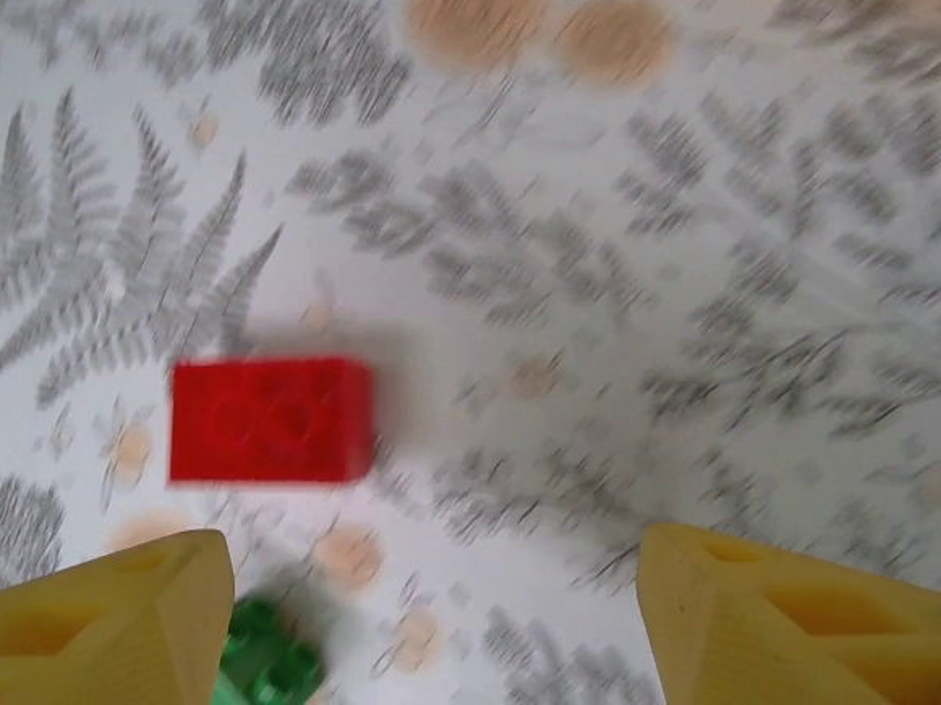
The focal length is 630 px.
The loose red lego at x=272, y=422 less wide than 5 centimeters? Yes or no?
Yes.
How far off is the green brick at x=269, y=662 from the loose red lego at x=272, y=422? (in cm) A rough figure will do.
6
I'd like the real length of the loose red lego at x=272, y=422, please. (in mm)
52
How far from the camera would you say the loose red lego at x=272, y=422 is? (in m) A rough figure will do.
0.16
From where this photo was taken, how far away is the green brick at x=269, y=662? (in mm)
151
